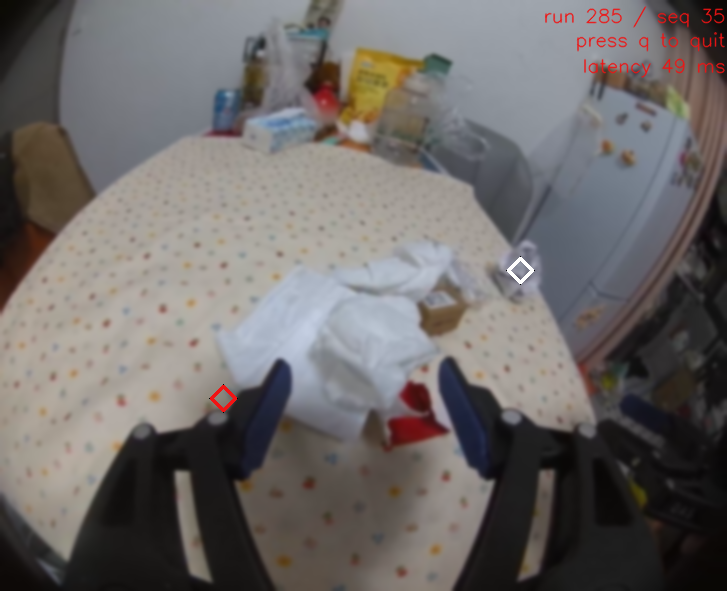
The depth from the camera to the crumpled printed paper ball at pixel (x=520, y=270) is 29.8 centimetres.
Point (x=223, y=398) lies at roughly 15.2 centimetres from the camera.
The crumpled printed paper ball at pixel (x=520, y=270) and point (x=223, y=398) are 32.8 centimetres apart.
